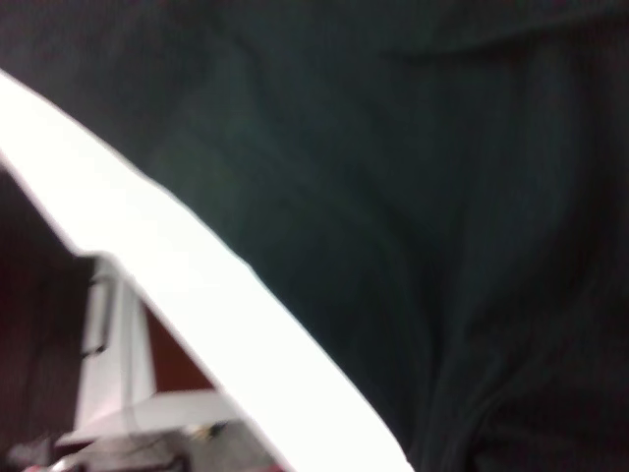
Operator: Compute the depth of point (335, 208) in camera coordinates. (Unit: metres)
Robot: It's about 0.295m away.
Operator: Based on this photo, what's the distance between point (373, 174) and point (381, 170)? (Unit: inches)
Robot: Looks like 0.2in.
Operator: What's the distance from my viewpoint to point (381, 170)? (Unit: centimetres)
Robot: Around 28.7cm.
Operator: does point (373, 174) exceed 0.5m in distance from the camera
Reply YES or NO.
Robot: NO
